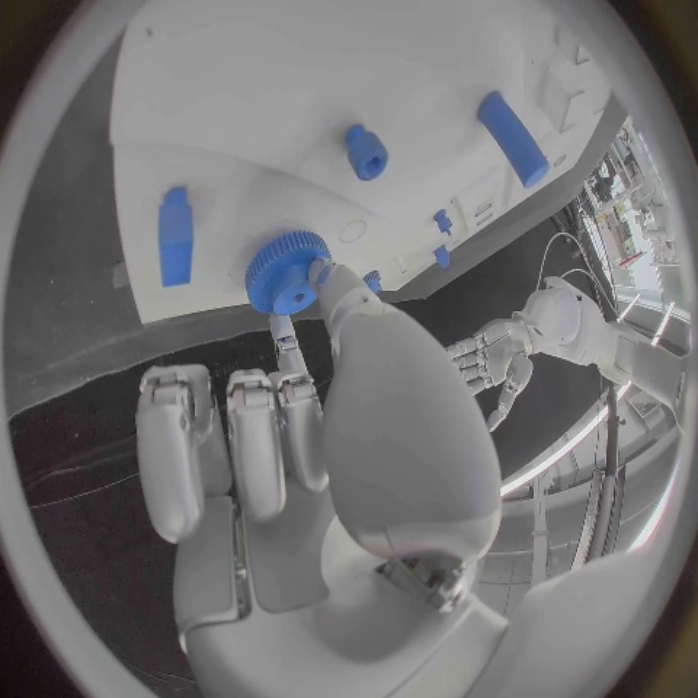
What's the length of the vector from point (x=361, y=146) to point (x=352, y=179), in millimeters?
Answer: 29 mm
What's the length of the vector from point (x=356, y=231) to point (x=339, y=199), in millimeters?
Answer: 41 mm
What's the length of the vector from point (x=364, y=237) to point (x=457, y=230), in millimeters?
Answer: 164 mm
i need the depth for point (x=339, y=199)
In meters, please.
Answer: 0.106 m
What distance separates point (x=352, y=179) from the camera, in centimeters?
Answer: 8.2 cm
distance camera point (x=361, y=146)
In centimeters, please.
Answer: 5.5 cm
